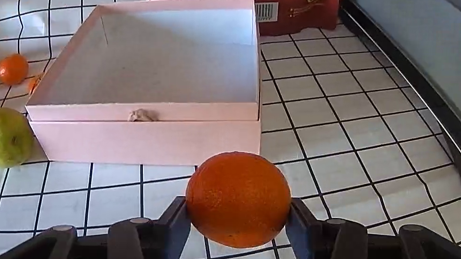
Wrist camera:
In terms of actual size, which is smaller: the mandarin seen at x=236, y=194 or the pink box seen at x=178, y=62?
Options: the mandarin | the pink box
the mandarin

The pink box seen at x=178, y=62 is fixed in place. Closer to the camera or farther from it: which way does the mandarin have to go to reach it?
Options: farther | closer
farther

The mandarin is staying where it is; to get the green apple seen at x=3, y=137 there, must it go farther from the camera or closer to it?
Options: farther | closer
closer

